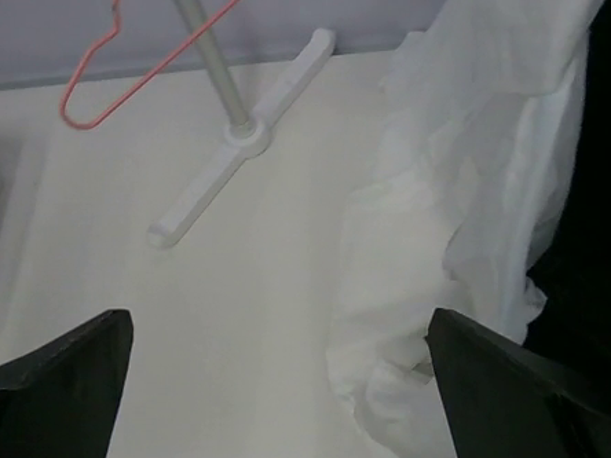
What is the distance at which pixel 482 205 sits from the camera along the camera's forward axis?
24.5cm

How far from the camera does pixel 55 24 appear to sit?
2.555 ft

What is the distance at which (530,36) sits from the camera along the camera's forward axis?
0.207m

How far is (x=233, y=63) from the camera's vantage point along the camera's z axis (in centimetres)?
79.6

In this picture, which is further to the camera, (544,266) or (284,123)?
(284,123)

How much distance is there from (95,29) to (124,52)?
0.054 m

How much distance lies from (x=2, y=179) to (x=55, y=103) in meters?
0.146

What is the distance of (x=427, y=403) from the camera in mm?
429

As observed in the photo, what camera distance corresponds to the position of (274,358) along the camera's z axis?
56.9cm

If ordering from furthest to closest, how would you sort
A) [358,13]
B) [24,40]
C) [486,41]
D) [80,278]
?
1. [24,40]
2. [358,13]
3. [80,278]
4. [486,41]

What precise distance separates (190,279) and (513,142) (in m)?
0.478

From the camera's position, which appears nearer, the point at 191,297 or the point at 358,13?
the point at 191,297

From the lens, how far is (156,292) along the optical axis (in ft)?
2.089

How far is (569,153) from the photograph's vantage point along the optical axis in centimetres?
22.7

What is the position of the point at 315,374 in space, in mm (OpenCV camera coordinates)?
(10, 151, 552)

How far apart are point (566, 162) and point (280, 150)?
49.3cm

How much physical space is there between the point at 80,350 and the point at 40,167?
2.471ft

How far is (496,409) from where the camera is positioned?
106 millimetres

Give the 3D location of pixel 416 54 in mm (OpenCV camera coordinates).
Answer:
(124, -196, 621)

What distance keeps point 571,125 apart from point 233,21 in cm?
62.3

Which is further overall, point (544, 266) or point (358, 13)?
point (358, 13)

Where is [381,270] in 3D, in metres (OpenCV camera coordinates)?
(0.083, 0.045, 0.590)

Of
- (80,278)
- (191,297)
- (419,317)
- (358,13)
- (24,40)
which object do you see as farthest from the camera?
(24,40)
